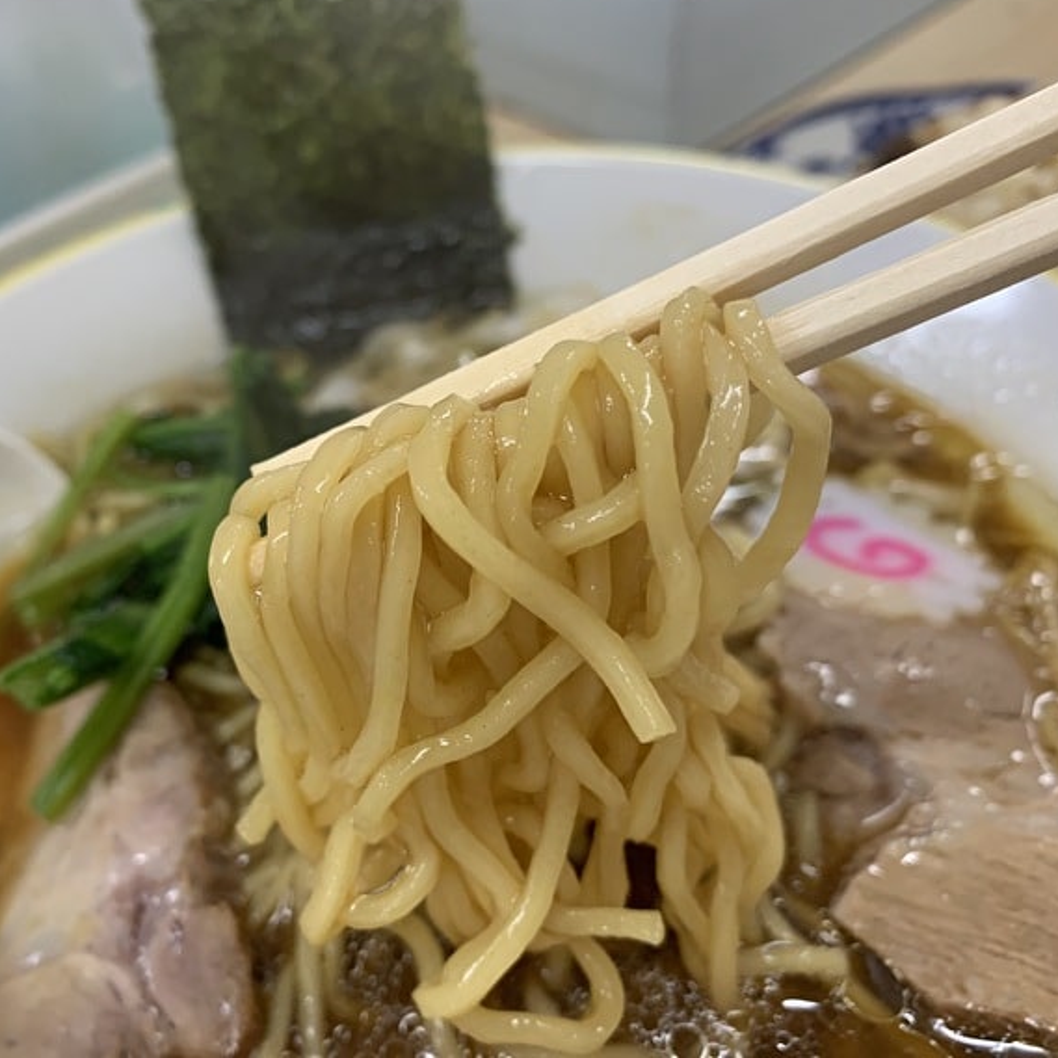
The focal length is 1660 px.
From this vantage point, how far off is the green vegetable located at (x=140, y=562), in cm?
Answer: ~23.2cm
